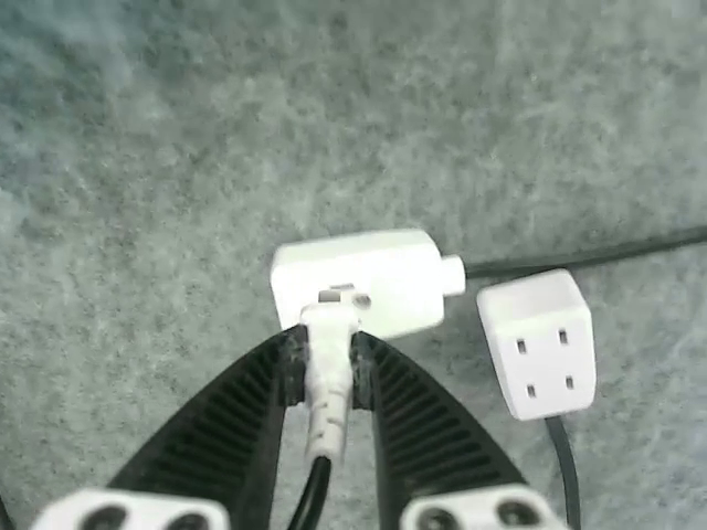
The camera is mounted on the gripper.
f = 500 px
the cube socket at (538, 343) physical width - 0.030 metres.
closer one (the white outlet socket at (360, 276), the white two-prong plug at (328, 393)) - The white two-prong plug.
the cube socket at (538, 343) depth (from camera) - 0.148 metres.
